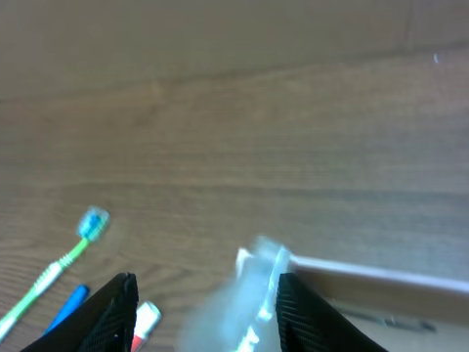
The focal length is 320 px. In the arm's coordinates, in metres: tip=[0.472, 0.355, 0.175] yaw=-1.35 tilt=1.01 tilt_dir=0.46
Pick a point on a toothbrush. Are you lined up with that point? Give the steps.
Toothbrush: pixel (94, 221)
Going straight down, the gripper lands at: (287, 334)
Gap right in the image ~ -0.193 m
Gap up in the image ~ 0.115 m
Image right, in the arm's axes = (cos(yaw), sin(yaw)) = (cos(-1.35), sin(-1.35)) = (0.219, -0.976)
Image up, in the arm's axes = (-sin(yaw), cos(yaw)) = (0.976, 0.219)
Move = gap right * image right + gap up * image up = -0.193 * (0.219, -0.976) + 0.115 * (0.976, 0.219) = (0.070, 0.214) m
New position = tip + move = (0.472, 0.355) + (0.070, 0.214) = (0.542, 0.569) m
Length of the move = sqrt(0.070**2 + 0.214**2) = 0.225 m
Lined up (within 0.02 m)? 0.225 >= 0.02, so no
